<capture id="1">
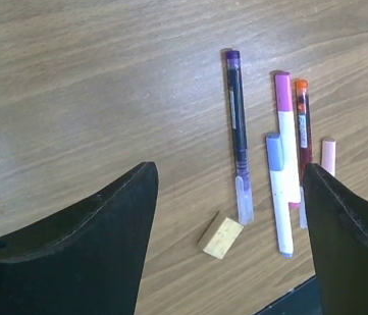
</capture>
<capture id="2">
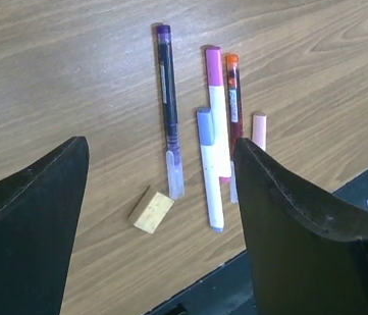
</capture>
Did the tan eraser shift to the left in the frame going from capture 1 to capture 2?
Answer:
yes
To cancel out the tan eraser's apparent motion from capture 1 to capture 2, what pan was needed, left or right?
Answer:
left
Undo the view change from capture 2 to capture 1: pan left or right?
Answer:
right
